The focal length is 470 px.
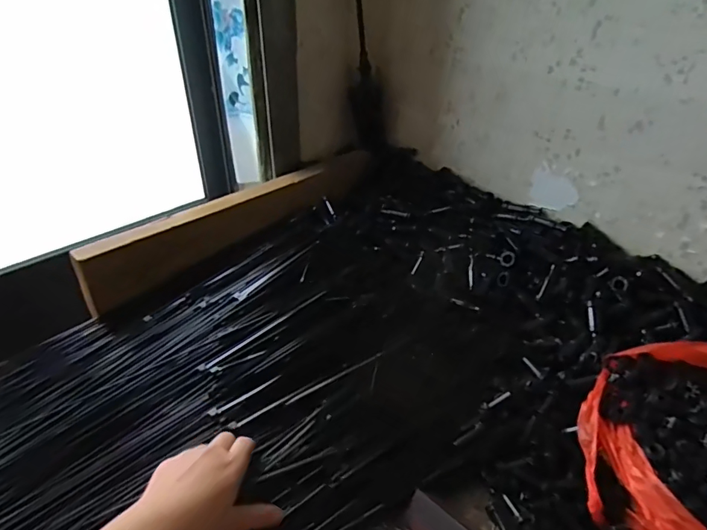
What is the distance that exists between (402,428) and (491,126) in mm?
554

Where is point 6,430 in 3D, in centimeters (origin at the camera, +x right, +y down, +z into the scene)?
(-39.8, 19.1, 53.7)

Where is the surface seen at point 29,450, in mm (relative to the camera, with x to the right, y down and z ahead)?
(-351, 201, 507)

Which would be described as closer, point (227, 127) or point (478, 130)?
point (478, 130)

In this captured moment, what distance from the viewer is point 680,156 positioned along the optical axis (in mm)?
644

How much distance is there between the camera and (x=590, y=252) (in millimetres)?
749

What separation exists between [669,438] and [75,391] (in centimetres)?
65.4

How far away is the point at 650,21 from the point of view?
24.02 inches

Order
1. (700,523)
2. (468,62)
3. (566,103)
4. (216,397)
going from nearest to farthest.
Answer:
(700,523) → (216,397) → (566,103) → (468,62)

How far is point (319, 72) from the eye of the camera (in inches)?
33.19

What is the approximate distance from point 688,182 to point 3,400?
0.94 m

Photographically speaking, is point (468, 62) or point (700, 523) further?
point (468, 62)

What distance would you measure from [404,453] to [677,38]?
2.023ft

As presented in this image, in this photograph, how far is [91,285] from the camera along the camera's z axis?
63.4 cm

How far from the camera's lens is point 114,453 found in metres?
0.50

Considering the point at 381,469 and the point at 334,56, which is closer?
the point at 381,469

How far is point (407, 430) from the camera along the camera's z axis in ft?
1.69

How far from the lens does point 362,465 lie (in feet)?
1.62

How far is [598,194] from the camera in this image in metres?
0.74

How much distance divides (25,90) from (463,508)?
1.13m

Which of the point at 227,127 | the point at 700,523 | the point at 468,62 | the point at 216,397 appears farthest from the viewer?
the point at 227,127

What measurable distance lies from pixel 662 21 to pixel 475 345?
48.2 cm

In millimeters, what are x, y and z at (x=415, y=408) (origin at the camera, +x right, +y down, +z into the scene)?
(70, 162, 527)
